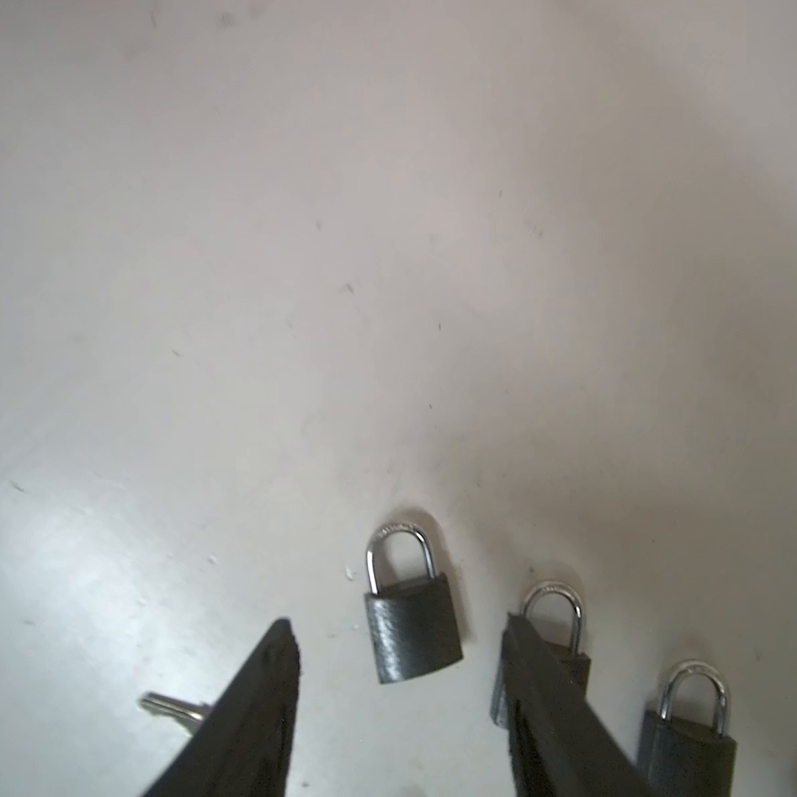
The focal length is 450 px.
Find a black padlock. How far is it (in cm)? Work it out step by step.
Pixel: (414, 629)
Endpoints: (366, 608), (449, 592)
Size in pixels = √((449 − 366)² + (608 − 592)²) = 85 px
True size ≈ 3.2 cm
Distance from the camera = focal length × true size ÷ size in pixels = 450 × 3.2 ÷ 85 = 16.9 cm
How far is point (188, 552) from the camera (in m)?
0.169
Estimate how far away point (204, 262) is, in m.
0.185
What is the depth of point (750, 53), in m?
0.218
